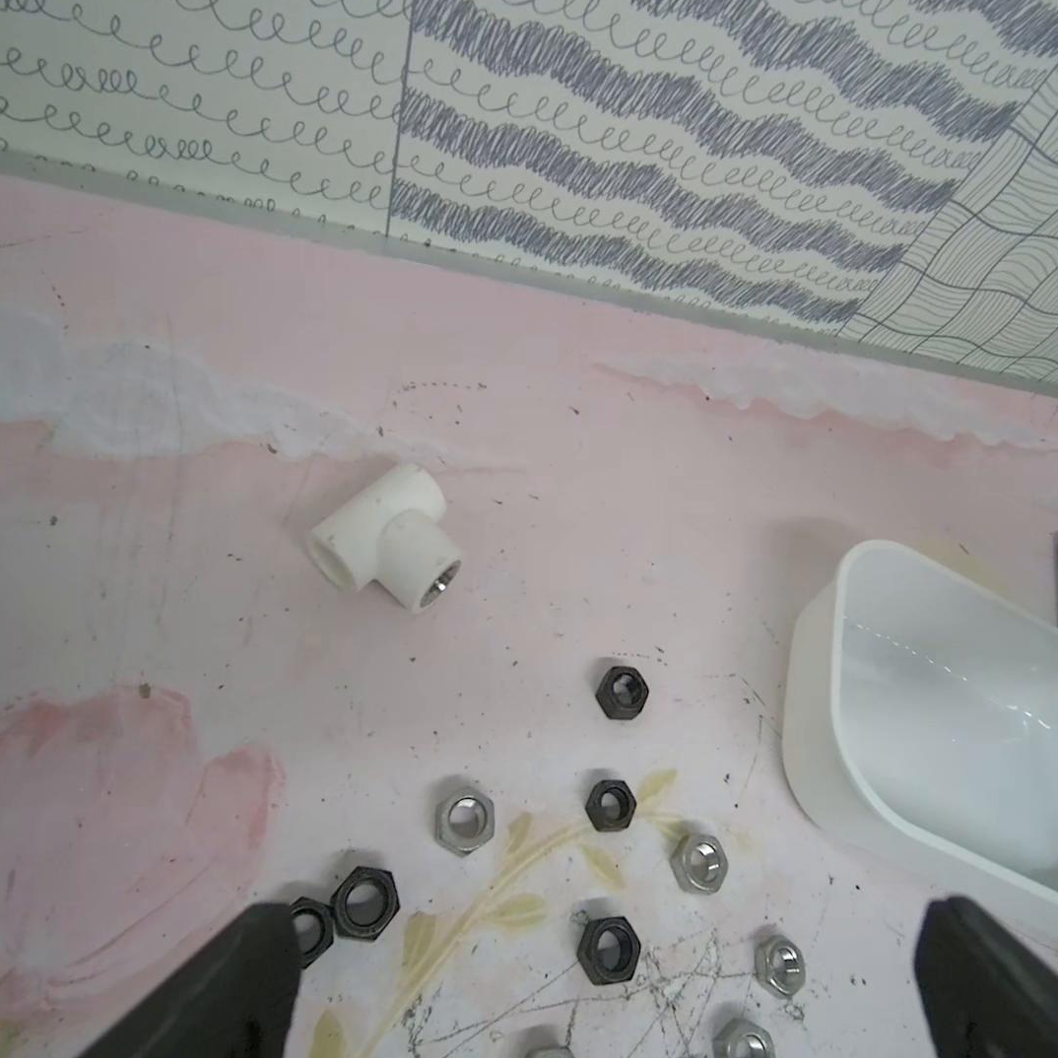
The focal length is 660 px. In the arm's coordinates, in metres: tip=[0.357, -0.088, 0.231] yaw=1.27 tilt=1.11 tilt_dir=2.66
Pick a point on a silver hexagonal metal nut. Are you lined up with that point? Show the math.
Silver hexagonal metal nut: pixel (466, 814)
Spot straight below the gripper: (429, 1015)
Offset right in the image: about 0.005 m
Offset up in the image: about 0.069 m
Image right, in the arm's axes = (cos(yaw), sin(yaw)) = (cos(1.27), sin(1.27)) = (0.296, 0.955)
Image up, in the arm's axes = (-sin(yaw), cos(yaw)) = (-0.955, 0.296)
Move = offset right * image right + offset up * image up = 0.005 * (0.296, 0.955) + 0.069 * (-0.955, 0.296) = (-0.064, 0.025) m
Goal = tip + move = (0.357, -0.088) + (-0.064, 0.025) = (0.293, -0.063) m
Length of the move = sqrt((-0.064)^2 + 0.025^2) = 0.069 m
Lined up (within 0.02 m)? 0.069 >= 0.02, so no
